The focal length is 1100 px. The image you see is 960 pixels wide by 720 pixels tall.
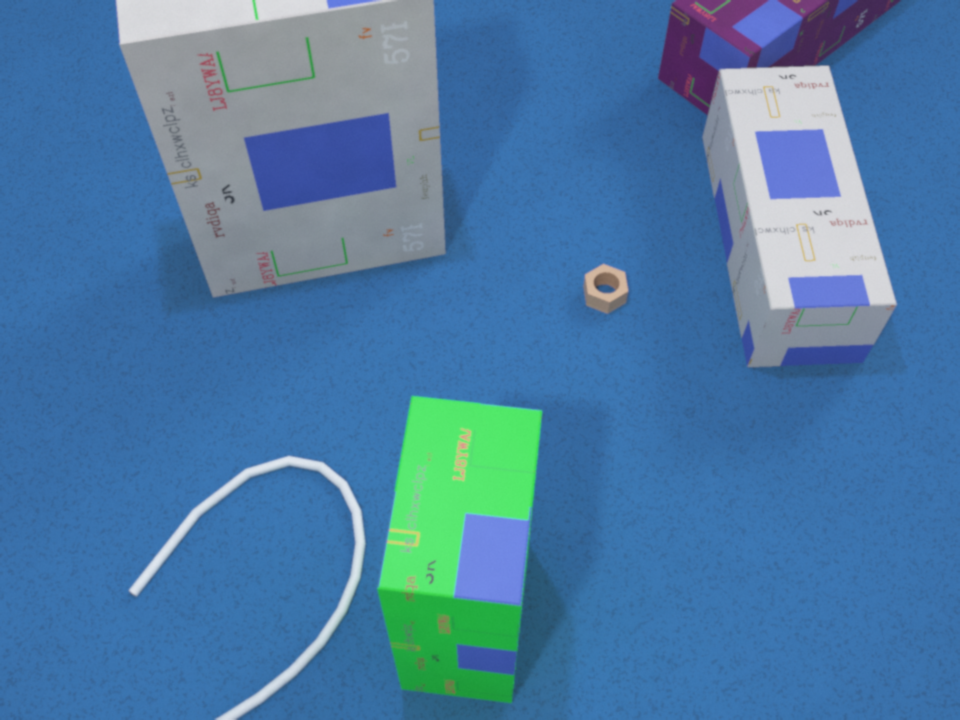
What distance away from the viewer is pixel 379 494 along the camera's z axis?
64.3 centimetres

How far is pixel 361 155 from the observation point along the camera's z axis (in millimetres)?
633

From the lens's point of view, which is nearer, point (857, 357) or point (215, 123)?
point (215, 123)

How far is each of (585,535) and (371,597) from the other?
0.412ft

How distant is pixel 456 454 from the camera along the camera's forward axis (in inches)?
18.86

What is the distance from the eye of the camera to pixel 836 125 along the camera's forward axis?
0.70 m

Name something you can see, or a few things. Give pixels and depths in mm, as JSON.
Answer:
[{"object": "nut", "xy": [606, 278], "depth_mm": 714}]

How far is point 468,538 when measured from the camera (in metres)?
0.46

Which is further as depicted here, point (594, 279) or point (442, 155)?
point (442, 155)

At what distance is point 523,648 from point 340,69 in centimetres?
32.2

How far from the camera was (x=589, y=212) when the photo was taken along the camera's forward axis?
75.0 cm

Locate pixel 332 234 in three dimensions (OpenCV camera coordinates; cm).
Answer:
(-9.2, -7.8, 68.7)

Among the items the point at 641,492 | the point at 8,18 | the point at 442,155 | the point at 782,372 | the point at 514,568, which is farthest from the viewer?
the point at 8,18

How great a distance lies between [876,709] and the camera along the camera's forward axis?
0.58m

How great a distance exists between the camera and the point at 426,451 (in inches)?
18.89

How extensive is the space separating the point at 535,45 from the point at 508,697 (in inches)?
19.21

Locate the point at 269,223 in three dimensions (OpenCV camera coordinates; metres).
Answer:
(-0.127, -0.082, 0.665)

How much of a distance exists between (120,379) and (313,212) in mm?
159
